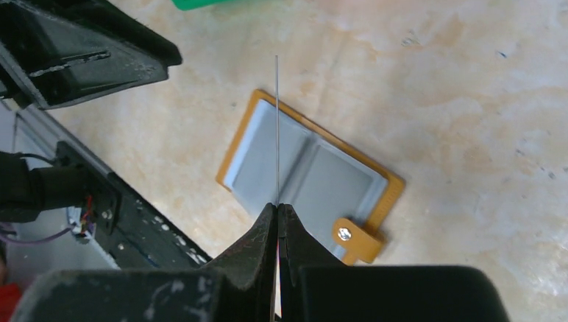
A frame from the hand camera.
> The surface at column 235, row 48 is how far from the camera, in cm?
Close to 31.4 centimeters.
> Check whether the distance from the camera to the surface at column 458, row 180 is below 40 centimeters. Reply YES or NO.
YES
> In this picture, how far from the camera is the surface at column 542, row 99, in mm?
It's about 183 millimeters away.
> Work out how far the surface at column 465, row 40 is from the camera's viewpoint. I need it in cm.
Approximately 20.3 centimeters.
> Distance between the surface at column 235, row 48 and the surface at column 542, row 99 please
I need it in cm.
Roughly 25.0 centimeters in a straight line.
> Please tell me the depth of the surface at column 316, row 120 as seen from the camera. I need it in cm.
Roughly 26.8 centimeters from the viewpoint.
